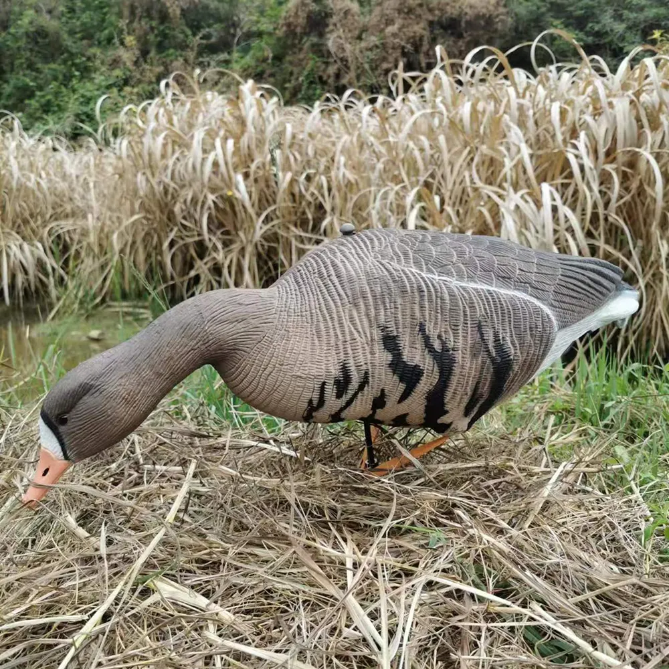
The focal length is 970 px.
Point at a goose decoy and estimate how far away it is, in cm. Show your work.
Location: (351, 340)
Edge pixels: (42, 405), (632, 288)
Apparent size = √((632 - 42)² + (405 - 288)²) = 601 px
Physical size ≈ 65.0 cm
Depth = focal length · physical size / apparent size = 970 · 65.0 / 601 = 104.9 cm
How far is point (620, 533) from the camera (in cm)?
111.6
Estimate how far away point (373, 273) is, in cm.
105.8
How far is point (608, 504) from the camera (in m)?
1.163
